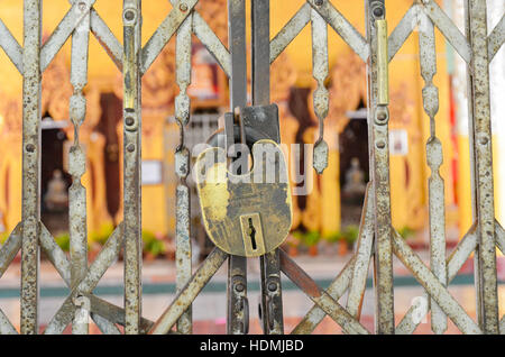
1. Between the vertical metal strip located at (434,164) and the rusty padlock located at (245,200), how far is it?
A. 70 mm
B. 146 mm
C. 212 mm
D. 101 mm
C. 212 mm
2. The rusty padlock is how far from the camera?
A. 327 mm
B. 732 mm
C. 490 mm
B. 732 mm
3. How far away does the surface at (438,23) sit from the point where this was shot?
A. 3021 mm
B. 792 mm
C. 1547 mm
D. 406 mm
B. 792 mm
